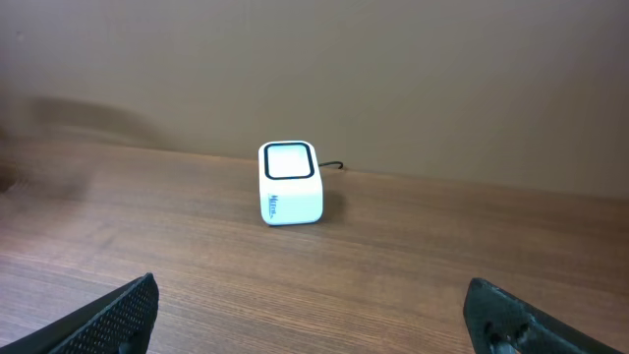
Q: Say the depth of point x=355, y=338. Reply in plain English.
A: The range from the camera to point x=355, y=338 is 0.296m.
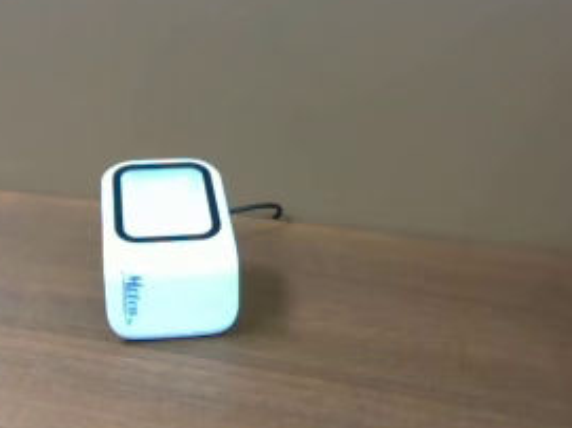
Q: Say the depth of point x=509, y=169. Reply in plain English.
A: The range from the camera to point x=509, y=169 is 0.604m.
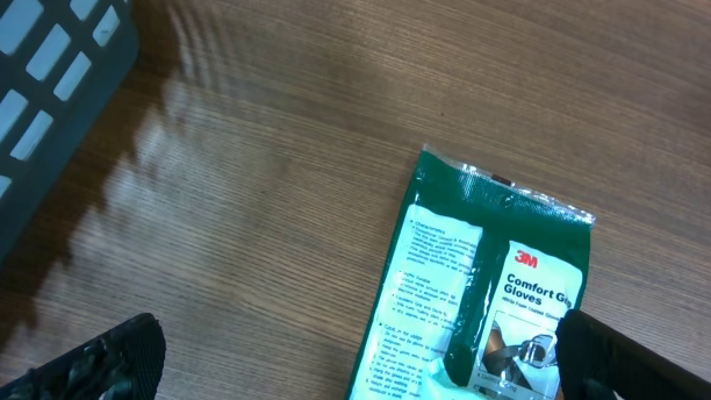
Q: Say the depth of point x=459, y=297. Reply in plain English.
A: The range from the camera to point x=459, y=297 is 0.235m.
